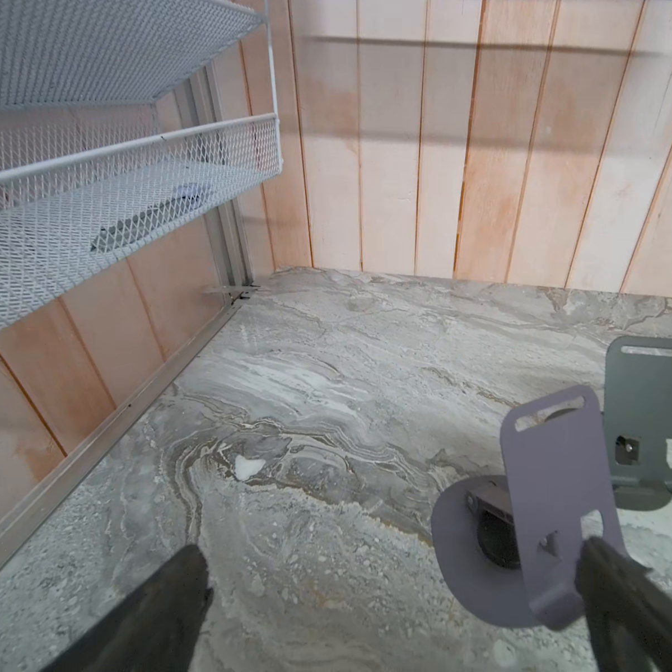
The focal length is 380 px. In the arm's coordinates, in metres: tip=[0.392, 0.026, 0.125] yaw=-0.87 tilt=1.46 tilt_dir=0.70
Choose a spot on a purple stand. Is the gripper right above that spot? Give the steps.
Purple stand: pixel (556, 511)
Where the gripper would land: below the picture
Gap right in the picture ≈ 0.075 m
Gap up in the picture ≈ 0.050 m
Picture right, in the arm's axes = (cos(yaw), sin(yaw)) = (cos(-0.87), sin(-0.87)) = (0.645, -0.764)
Picture up, in the arm's axes = (-sin(yaw), cos(yaw)) = (0.764, 0.645)
Move = gap right * picture right + gap up * picture up = 0.075 * (0.645, -0.764) + 0.050 * (0.764, 0.645) = (0.087, -0.025) m
Target = tip + move = (0.392, 0.026) + (0.087, -0.025) = (0.479, 0.001) m
Length of the move = sqrt(0.087^2 + (-0.025)^2) = 0.091 m
Lined up (within 0.02 m)? 0.091 >= 0.02, so no
